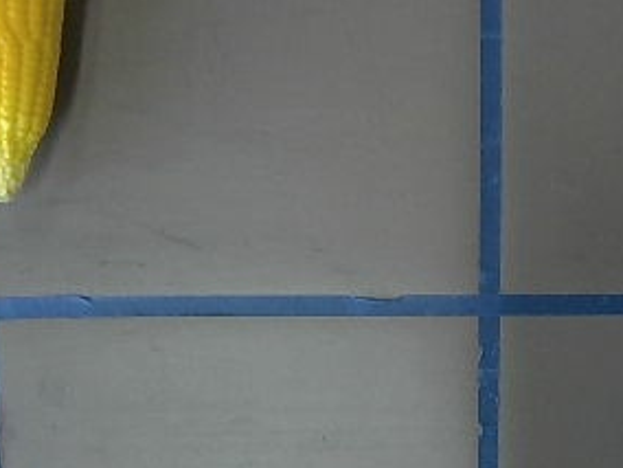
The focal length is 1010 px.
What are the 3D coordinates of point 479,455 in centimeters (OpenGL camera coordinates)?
(7.9, -10.5, -47.1)

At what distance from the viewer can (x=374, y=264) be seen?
0.473m

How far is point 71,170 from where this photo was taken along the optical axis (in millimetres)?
491

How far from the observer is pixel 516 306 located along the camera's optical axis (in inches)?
18.29

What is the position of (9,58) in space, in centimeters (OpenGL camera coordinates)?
(-12.5, 7.2, -45.3)

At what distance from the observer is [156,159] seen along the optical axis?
485 mm

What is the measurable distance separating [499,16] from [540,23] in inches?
0.74

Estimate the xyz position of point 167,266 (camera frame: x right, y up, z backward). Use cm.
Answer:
(-6.6, -1.6, -48.6)

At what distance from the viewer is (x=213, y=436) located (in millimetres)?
488

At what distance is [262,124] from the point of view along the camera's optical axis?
1.562ft

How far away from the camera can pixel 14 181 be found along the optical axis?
18.50 inches

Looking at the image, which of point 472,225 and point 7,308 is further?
point 7,308

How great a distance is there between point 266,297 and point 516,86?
150mm

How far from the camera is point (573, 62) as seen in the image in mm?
454

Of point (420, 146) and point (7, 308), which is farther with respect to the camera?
point (7, 308)

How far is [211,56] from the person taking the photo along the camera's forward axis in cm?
47.8

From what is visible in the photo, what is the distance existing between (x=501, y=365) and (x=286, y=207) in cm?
12.4

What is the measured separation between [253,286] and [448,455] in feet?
0.401

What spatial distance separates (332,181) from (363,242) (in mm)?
31

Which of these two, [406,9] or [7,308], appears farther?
[7,308]

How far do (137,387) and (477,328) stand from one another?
164 millimetres
